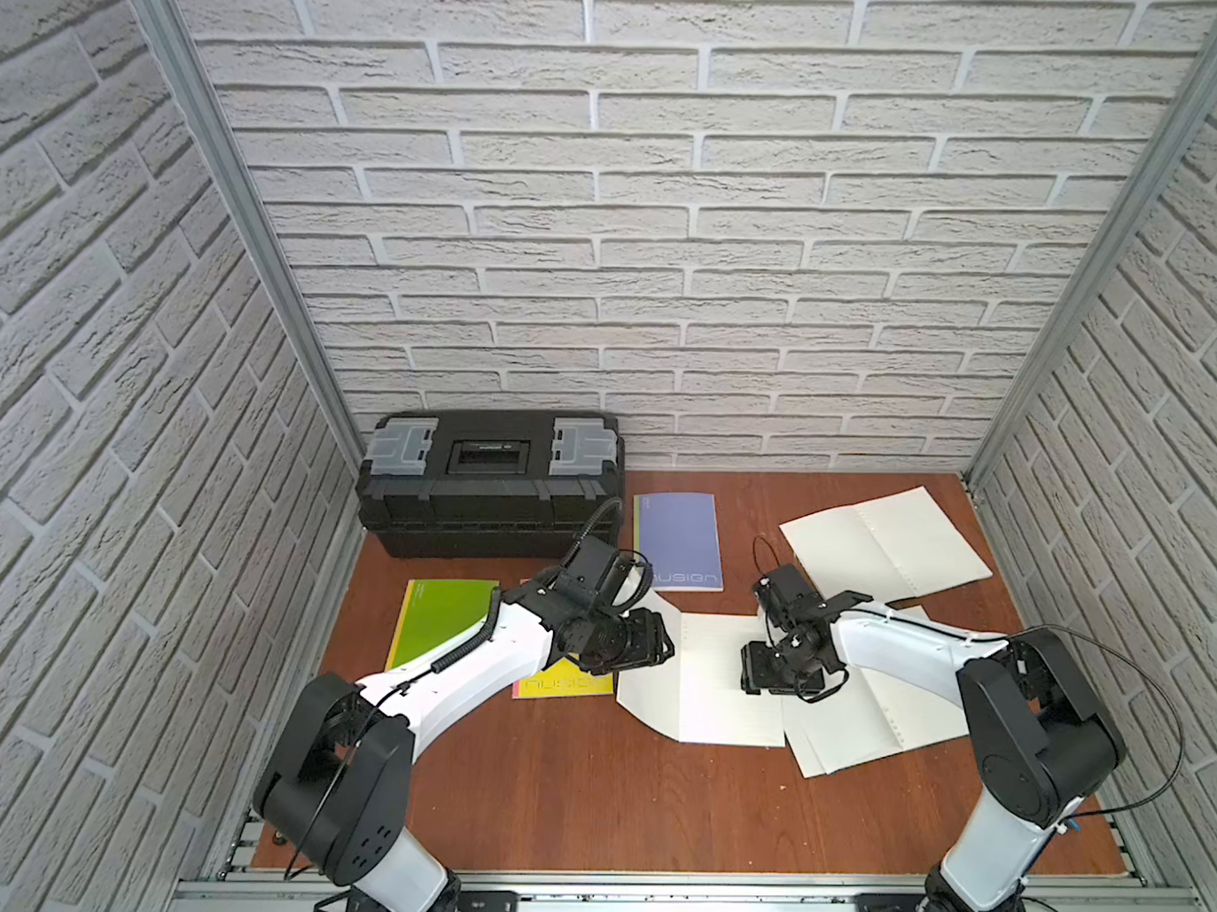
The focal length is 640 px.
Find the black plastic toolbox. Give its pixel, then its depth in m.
(441, 483), 0.972 m
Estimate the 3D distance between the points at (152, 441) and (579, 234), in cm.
59.8
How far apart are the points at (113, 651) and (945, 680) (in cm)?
82.1
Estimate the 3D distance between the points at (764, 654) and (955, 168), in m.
0.691
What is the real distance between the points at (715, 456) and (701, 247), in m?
0.414
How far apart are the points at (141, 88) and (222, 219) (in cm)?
16.2
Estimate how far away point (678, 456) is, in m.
1.252
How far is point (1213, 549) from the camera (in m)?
0.750
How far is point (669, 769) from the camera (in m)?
0.877
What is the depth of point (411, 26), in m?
0.730
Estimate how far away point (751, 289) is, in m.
0.989
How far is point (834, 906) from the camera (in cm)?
78.6
